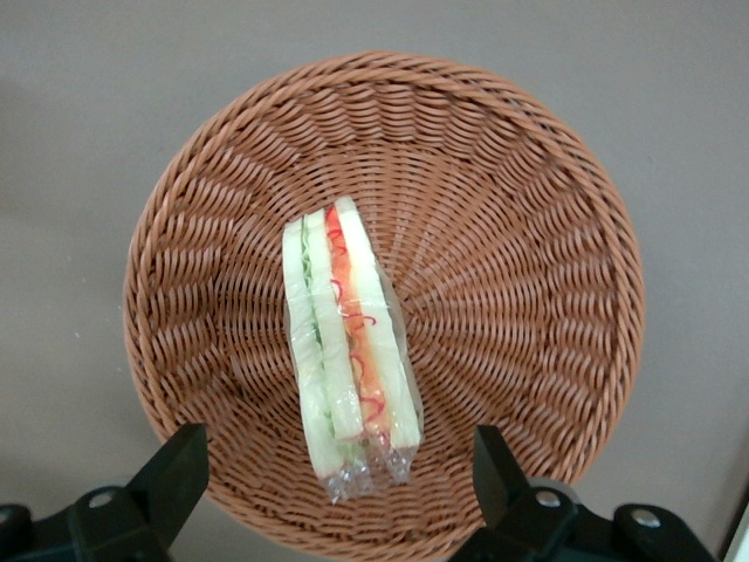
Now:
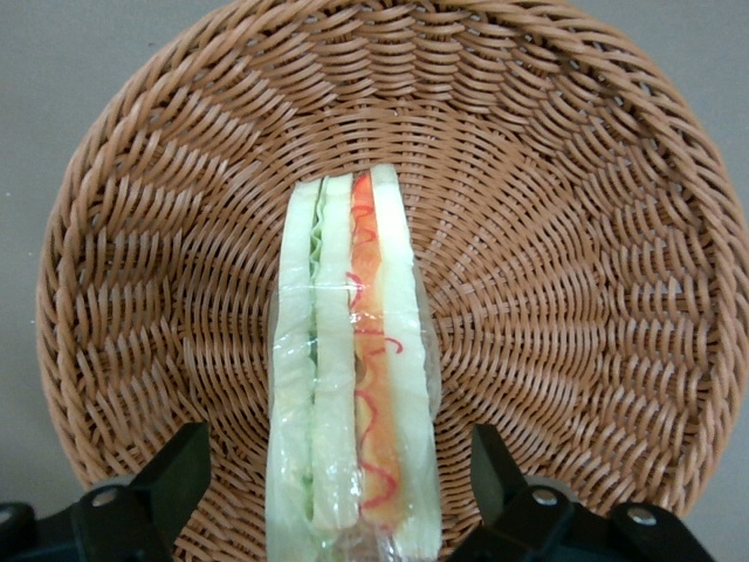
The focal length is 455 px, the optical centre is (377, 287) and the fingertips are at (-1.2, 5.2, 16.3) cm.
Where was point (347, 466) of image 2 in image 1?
[347, 396]
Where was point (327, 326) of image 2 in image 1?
[323, 317]
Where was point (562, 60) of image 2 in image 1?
[484, 110]
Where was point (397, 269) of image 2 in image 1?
[363, 270]
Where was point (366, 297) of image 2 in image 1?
[346, 293]
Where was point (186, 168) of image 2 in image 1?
[205, 232]
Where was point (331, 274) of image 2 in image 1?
[320, 283]
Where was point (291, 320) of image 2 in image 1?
[299, 319]
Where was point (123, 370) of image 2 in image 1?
[193, 387]
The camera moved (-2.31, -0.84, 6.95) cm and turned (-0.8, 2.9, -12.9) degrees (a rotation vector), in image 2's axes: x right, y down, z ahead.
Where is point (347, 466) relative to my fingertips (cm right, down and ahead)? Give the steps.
Match in image 1: (347, 396)
Lens distortion: small
Without the rotation = (347, 396) rotated by (0.8, -2.9, 12.9) degrees = (301, 378)
Parallax in y = 378 − 466 = -88 px
Pixels from centre = 378 − 287 = 91 px
Depth = (focal length × move down − pixels from centre × move ahead) ÷ parallax = (455 × (-0.84) − 91 × 6.95) ÷ (-88) = (-382.2 − 632.45) ÷ (-88) = -1014.65 ÷ (-88) = 11.5 cm
Right of the camera = (x − centre x) × depth ÷ focal length = (347 − 377) × 11.5 ÷ 455 = -0.8 cm
Down from the camera = (y − centre y) × depth ÷ focal length = (466 − 287) × 11.5 ÷ 455 = 4.5 cm
Offset = (right, down, depth) − fingertips = (-0.8, 4.5, 11.5) − (-1.2, 5.2, 16.3) = (0.4, -0.7, -4.8) cm
If I closed now, would that point be between the fingertips? maybe
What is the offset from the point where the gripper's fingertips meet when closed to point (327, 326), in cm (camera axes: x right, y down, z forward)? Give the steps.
Match in image 1: (323, 317)
Lens distortion: small
Without the rotation = (323, 317) rotated by (0.8, -2.9, 12.9) degrees = (295, 295)
Parallax in x = 295 − 327 = -32 px
Pixels from centre = 295 − 377 = -82 px
Depth = (focal length × move right − pixels from centre × move ahead) ÷ parallax = (455 × (-2.31) − (-82) × 6.95) ÷ (-32) = (-1051.05 − (-569.9)) ÷ (-32) = -481.15 ÷ (-32) = 15.0 cm
Right of the camera = (x − centre x) × depth ÷ focal length = (327 − 377) × 15.0 ÷ 455 = -1.6 cm
Down from the camera = (y − centre y) × depth ÷ focal length = (326 − 287) × 15.0 ÷ 455 = 1.3 cm
Offset = (right, down, depth) − fingertips = (-1.6, 1.3, 15.0) − (-1.2, 5.2, 16.3) = (-0.4, -3.9, -1.3) cm
If I closed now, would that point be between the fingertips? no
